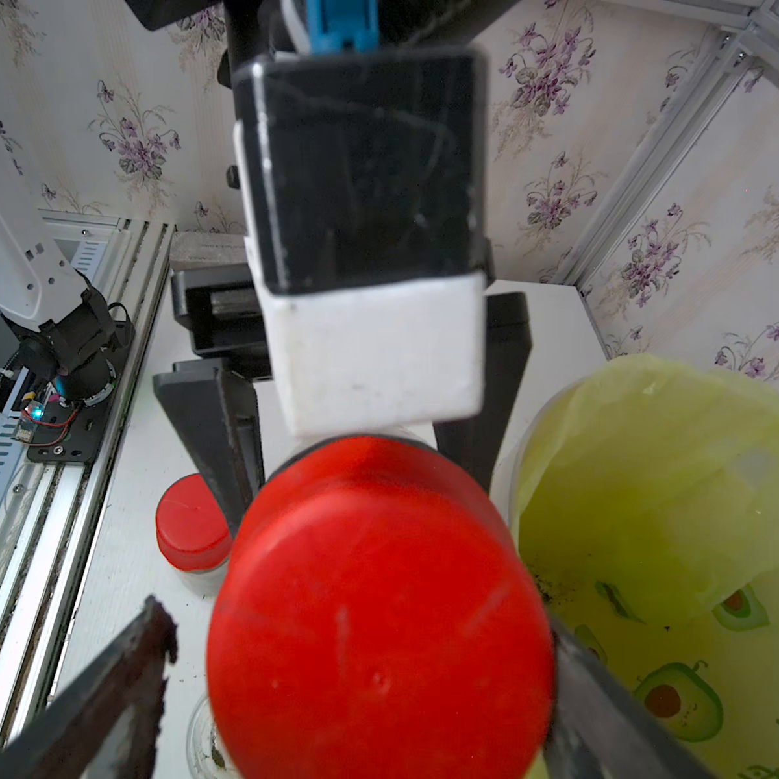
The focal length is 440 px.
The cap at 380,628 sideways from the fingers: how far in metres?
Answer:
0.006 metres right
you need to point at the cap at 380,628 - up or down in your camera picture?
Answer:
up
